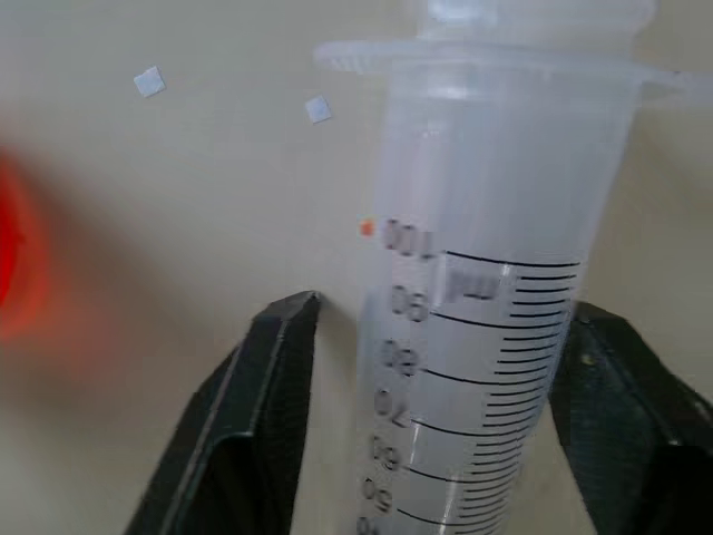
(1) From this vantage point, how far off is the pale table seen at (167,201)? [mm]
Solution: I'd estimate 97 mm.
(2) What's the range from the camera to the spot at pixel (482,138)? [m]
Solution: Depth: 0.07 m.
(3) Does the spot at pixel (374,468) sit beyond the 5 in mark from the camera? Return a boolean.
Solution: False
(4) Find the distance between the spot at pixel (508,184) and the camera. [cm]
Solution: I'd estimate 7 cm.
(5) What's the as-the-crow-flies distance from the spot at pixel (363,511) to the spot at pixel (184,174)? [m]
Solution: Close to 0.08 m.
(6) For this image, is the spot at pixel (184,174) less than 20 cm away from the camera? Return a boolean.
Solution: True
